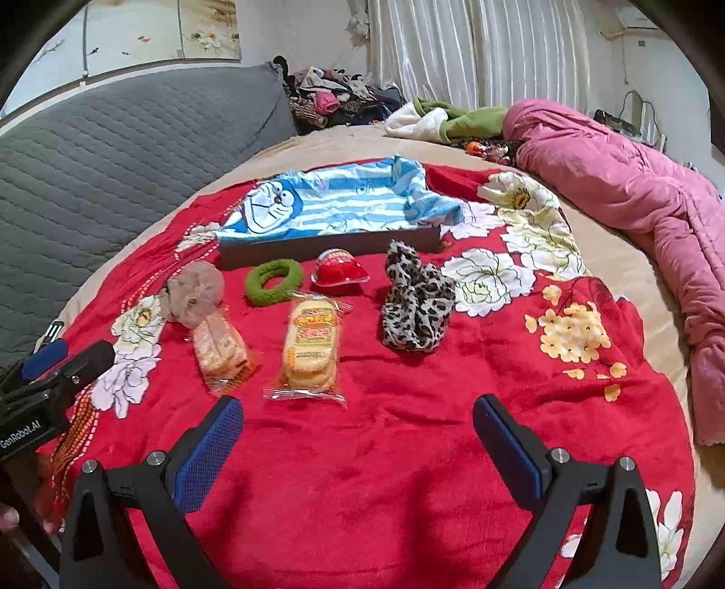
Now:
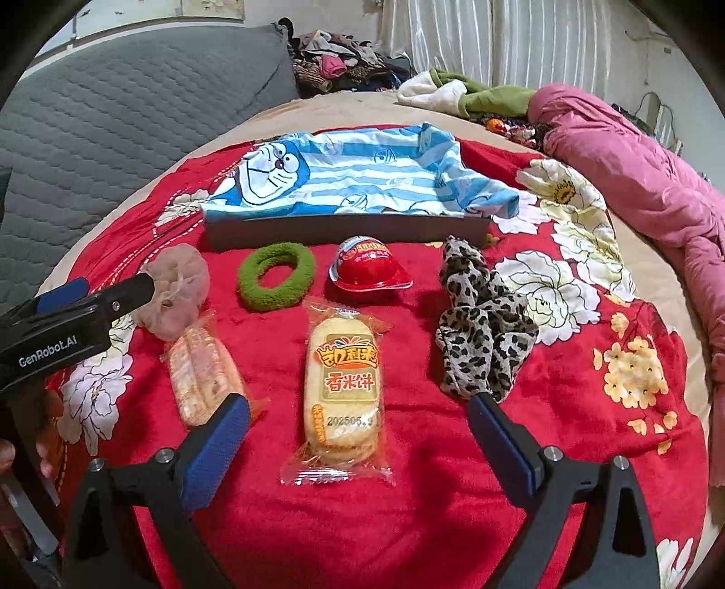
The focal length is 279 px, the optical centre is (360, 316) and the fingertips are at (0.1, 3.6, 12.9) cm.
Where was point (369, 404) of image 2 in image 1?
[325, 345]
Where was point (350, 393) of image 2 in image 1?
[313, 339]
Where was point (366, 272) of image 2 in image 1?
[337, 273]
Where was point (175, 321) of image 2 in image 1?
[198, 315]
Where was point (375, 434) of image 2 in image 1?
[329, 366]
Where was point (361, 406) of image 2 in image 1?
[320, 347]
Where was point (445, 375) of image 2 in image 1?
[384, 332]
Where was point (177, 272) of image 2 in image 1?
[199, 280]
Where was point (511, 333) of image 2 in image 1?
[432, 299]
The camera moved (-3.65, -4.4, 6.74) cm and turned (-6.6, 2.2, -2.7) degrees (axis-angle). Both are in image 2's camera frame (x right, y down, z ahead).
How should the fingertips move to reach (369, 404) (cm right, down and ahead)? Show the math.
Same point in image 1: (325, 345)
Lens distortion: small
Without the rotation = (325, 345) rotated by (6.6, -2.2, 2.7) degrees = (314, 311)
Parallax in y = 311 - 404 = -93 px
Pixels from centre = 311 - 316 = -5 px
Depth = (focal length · move down - pixels from centre · move ahead) / parallax = (279 · (-4.4) - (-5) · 6.74) / (-93) = (-1227.6 - (-33.7)) / (-93) = -1193.9 / (-93) = 12.8 cm
Right of the camera ≈ 0.5 cm
Down from the camera ≈ 4.2 cm
From the fingertips = (right, down, depth) - fingertips = (0.5, 4.2, 12.8) - (0.1, 3.6, 12.9) = (0.4, 0.6, -0.1) cm
Would the fingertips close on that exact spot? yes
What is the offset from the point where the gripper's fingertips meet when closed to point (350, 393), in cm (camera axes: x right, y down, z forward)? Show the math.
Same point in image 1: (313, 339)
Lens distortion: small
Without the rotation = (313, 339) rotated by (6.6, -2.2, 2.7) degrees = (302, 304)
Parallax in y = 304 - 393 = -89 px
Pixels from centre = 304 - 316 = -12 px
Depth = (focal length · move down - pixels from centre · move ahead) / parallax = (279 · (-4.4) - (-12) · 6.74) / (-89) = (-1227.6 - (-80.88)) / (-89) = -1146.72 / (-89) = 12.9 cm
Right of the camera = (x - centre x) · depth / focal length = (350 - 360) · 12.9 / 279 = -0.5 cm
Down from the camera = (y - centre y) · depth / focal length = (393 - 316) · 12.9 / 279 = 3.6 cm
From the fingertips = (right, down, depth) - fingertips = (-0.5, 3.6, 12.9) - (0.1, 3.6, 12.9) = (-0.6, 0.0, 0.0) cm
Would the fingertips close on that exact spot? yes
